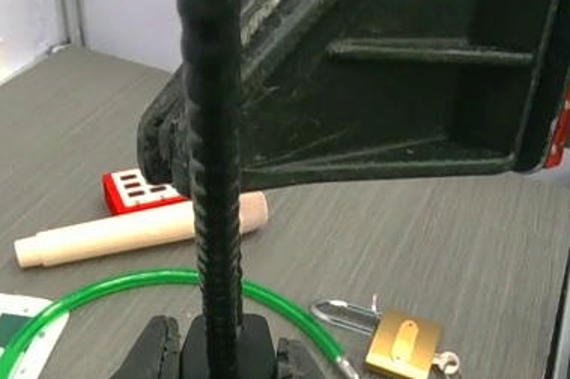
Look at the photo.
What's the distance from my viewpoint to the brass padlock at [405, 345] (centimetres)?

53.1 cm

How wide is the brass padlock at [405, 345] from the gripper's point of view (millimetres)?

54 mm

